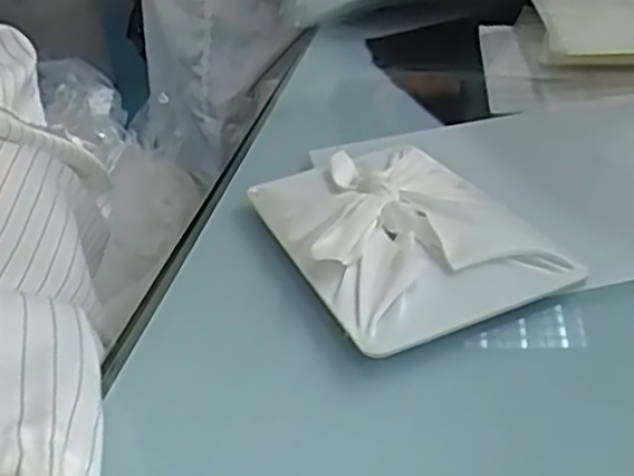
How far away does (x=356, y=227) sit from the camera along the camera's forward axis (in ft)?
0.76

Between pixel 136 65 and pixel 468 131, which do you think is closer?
pixel 468 131

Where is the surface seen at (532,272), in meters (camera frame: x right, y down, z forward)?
(0.061, 0.010, 0.210)

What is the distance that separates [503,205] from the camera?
0.798 feet

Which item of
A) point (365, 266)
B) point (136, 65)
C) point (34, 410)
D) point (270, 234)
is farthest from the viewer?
point (136, 65)

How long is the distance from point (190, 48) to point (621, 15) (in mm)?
677

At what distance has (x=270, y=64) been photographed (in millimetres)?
949

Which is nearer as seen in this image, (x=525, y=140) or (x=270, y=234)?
(x=270, y=234)

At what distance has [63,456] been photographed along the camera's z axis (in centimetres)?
12.9

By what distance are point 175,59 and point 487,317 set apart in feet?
2.94

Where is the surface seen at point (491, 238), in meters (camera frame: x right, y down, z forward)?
(0.052, 0.000, 0.223)

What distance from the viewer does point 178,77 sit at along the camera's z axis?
1031mm

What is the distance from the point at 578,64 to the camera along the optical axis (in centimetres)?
34.3

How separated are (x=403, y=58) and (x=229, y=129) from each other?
1.718 ft

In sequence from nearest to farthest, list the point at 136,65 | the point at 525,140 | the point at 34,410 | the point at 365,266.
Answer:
the point at 34,410 < the point at 365,266 < the point at 525,140 < the point at 136,65

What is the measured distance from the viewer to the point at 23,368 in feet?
0.45

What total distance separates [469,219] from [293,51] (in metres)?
0.69

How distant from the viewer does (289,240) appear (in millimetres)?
246

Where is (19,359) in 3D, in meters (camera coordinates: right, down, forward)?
(-0.054, 0.022, 0.139)

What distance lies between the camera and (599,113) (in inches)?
11.95

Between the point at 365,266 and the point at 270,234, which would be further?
the point at 270,234

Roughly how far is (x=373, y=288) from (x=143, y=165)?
662 mm
